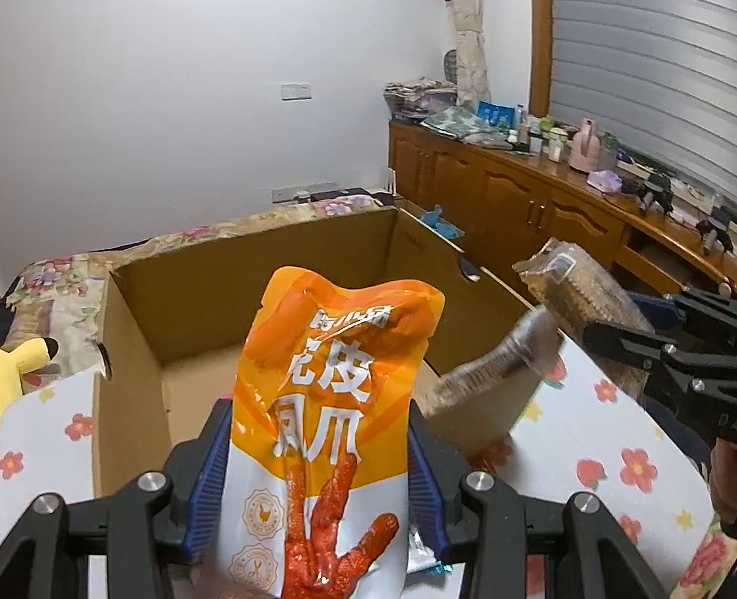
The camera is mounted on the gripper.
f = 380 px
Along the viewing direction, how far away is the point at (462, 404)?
The point at (462, 404) sits about 19.7 cm away.

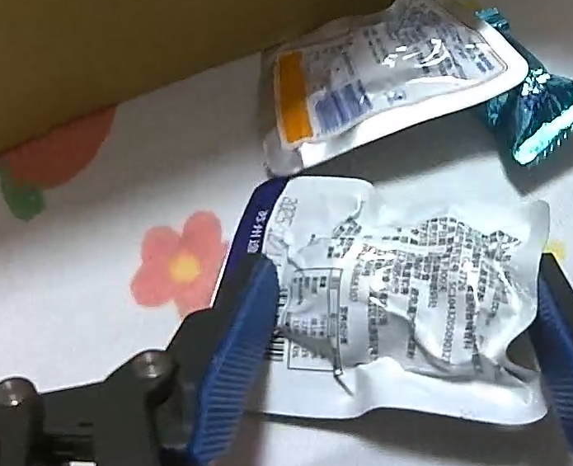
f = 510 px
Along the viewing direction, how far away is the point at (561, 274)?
The point at (561, 274) sits about 9.7 cm away.

